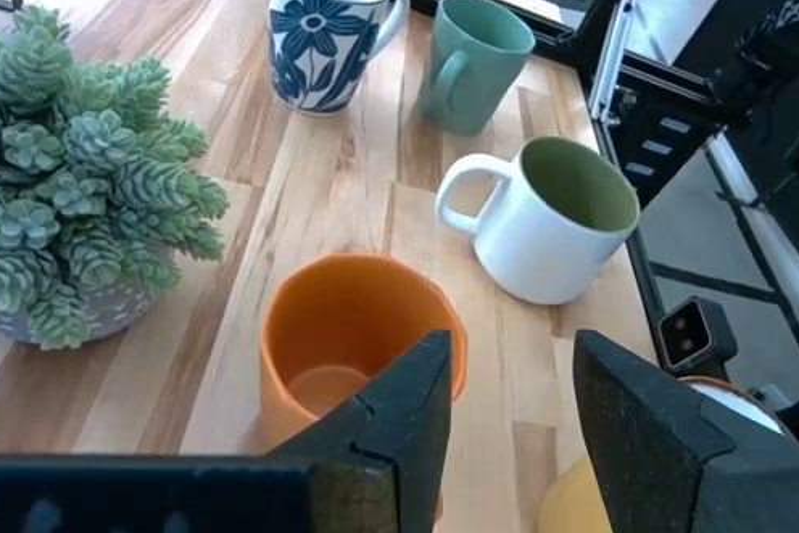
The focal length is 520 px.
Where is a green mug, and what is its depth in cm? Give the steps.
Location: (480, 49)
Edge pixels: (436, 124), (497, 3)
Span in pixels = √((497 − 436)² + (124 − 3)²) = 136 px
Real span ≈ 12.2 cm
Distance = focal length × real span ÷ span in pixels = 520 × 12.2 ÷ 136 = 46.6 cm
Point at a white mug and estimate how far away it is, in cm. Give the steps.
Location: (556, 219)
Edge pixels: (469, 155), (603, 263)
Span in pixels = √((603 − 469)² + (263 − 155)²) = 172 px
Real span ≈ 11.9 cm
Distance = focal length × real span ÷ span in pixels = 520 × 11.9 ÷ 172 = 36.0 cm
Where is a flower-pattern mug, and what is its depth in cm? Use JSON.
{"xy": [337, 8], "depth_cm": 36.6}
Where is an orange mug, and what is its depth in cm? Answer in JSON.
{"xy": [356, 306], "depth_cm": 26.5}
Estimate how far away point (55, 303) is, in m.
0.197
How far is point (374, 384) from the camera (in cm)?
7.9
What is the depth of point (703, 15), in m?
2.920
